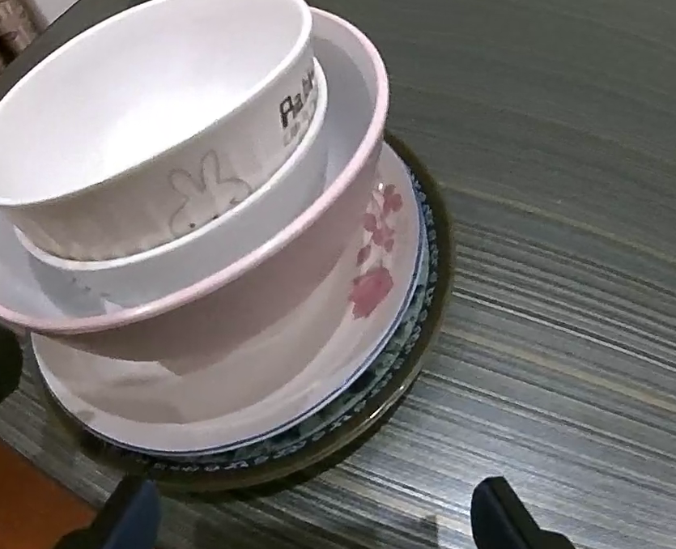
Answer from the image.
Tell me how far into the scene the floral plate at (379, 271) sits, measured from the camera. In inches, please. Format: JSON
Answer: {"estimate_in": 7.2}
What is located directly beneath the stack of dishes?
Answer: A dark, streaked tabletop
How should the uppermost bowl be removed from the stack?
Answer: Grip its rim and lift it gently upward
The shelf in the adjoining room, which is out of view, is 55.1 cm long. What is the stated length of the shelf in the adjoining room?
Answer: 55.1 cm
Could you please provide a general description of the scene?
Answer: A stack of bowls and plates rests on a dark, streaked surface. The bowls are nested together on top, and the plates lie beneath them. The dark tips of a gripper are visible along the bottom edge of the photo.
